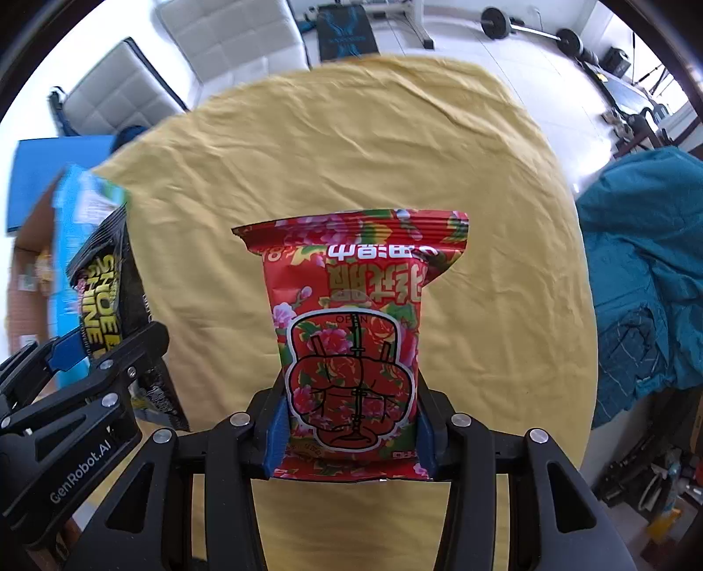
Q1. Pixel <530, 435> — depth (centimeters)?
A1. 6.2 cm

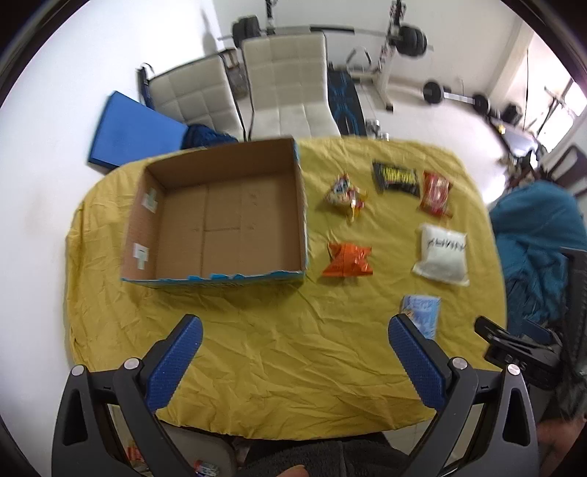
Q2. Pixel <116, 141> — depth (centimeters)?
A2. 51.7 cm

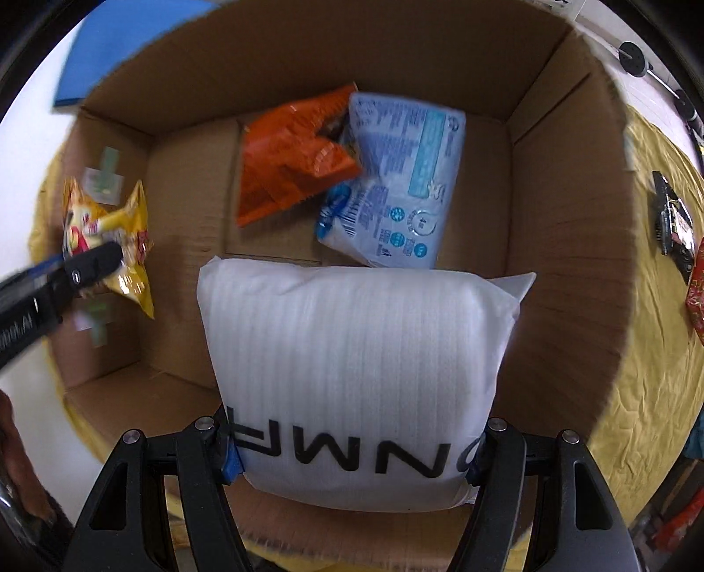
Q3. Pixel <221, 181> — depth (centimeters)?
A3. 16.6 cm

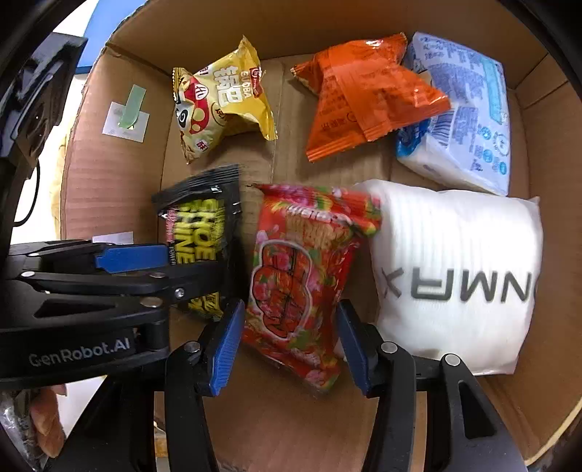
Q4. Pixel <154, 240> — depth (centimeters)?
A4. 18.2 cm

